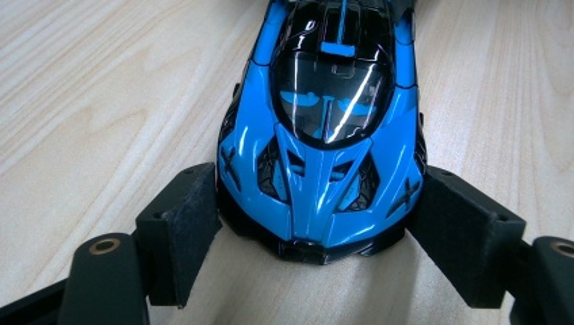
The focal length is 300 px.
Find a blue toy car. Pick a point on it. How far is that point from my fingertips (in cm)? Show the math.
Where the fingertips would meet: pixel (312, 182), depth: about 11.4 cm
Blue toy car: pixel (321, 152), depth: about 8.4 cm
Forward = object depth - fingertip depth = 8.4 - 11.4 = -3.0 cm
Right of the fingertips: about 0.0 cm
Down from the fingertips: about -1.0 cm
Total distance = sqrt(forward^2 + right^2 + down^2) = sqrt((-3.0)^2 + 0.0^2 + (-1.0)^2) = 3.2 cm
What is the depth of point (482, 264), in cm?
6.4
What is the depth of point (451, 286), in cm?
9.9
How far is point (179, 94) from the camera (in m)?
0.13
